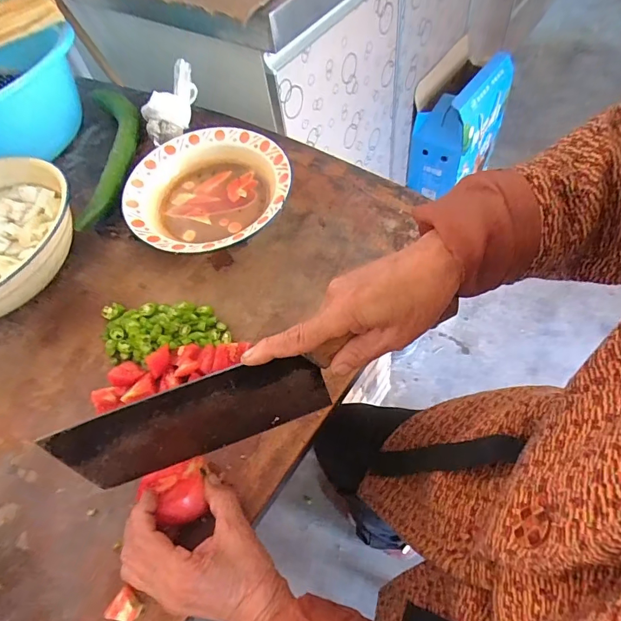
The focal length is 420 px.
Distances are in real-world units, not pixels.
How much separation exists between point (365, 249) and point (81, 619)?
44.8 centimetres

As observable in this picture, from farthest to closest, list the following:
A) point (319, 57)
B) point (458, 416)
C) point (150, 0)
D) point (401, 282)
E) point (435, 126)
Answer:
point (435, 126) > point (319, 57) > point (150, 0) > point (458, 416) > point (401, 282)

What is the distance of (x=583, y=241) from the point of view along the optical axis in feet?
0.949

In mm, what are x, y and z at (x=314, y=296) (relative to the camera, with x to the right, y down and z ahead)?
(5, -15, 479)

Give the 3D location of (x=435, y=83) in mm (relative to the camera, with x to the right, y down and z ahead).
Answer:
(346, -624, 1163)

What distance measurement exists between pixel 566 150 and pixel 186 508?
0.401 metres

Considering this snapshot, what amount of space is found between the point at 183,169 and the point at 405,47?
652 millimetres

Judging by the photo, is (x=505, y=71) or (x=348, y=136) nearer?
(x=348, y=136)

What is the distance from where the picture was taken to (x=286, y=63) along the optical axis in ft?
2.121

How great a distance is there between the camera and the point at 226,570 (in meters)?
0.298

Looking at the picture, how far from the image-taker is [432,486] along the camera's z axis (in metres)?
0.446

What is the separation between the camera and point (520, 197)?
28.2 cm

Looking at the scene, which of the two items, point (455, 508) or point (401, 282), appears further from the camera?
point (455, 508)

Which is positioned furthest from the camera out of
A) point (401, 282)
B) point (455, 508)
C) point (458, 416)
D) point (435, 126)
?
point (435, 126)

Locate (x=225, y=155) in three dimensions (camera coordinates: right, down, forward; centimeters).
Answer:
(-11.7, -21.2, 58.1)

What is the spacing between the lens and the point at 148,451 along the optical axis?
13.23 inches

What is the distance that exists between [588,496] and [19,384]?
52.1cm

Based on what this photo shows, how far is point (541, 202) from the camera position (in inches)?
10.93

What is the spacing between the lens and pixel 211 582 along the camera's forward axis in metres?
0.292

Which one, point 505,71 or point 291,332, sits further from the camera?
point 505,71

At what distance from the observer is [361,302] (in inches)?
10.62

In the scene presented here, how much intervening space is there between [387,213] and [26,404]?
0.465 metres

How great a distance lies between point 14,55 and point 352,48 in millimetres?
539
